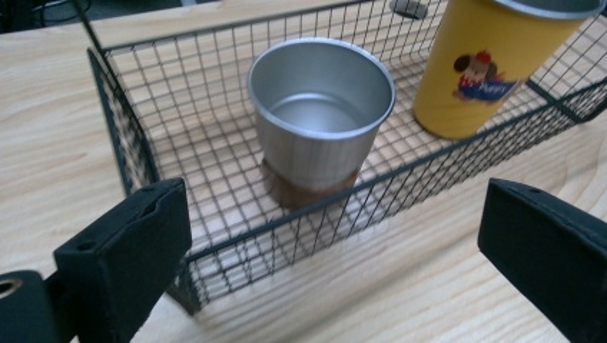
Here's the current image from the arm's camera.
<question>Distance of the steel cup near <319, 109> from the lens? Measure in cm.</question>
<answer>I'd say 22 cm.</answer>
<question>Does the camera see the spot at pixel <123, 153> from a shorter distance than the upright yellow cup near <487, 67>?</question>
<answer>yes</answer>
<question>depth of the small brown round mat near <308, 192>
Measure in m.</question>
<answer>Looks like 0.19 m.</answer>
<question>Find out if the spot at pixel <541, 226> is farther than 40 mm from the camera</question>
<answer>yes</answer>
